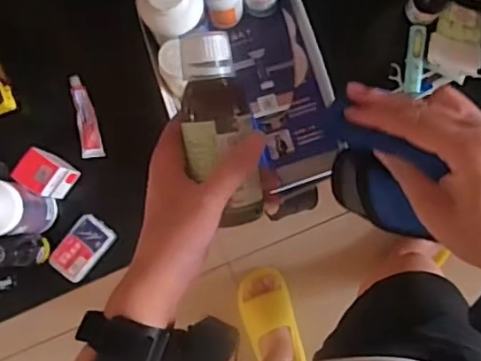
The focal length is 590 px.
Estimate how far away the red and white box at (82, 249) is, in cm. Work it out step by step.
Opposite edges: (103, 222), (60, 275)
Physical size ≈ 8.8 cm
Apparent size = √((103 − 60)² + (275 − 222)²) = 68 px
Distance = focal length × physical size ÷ apparent size = 590 × 8.8 ÷ 68 = 76.4 cm
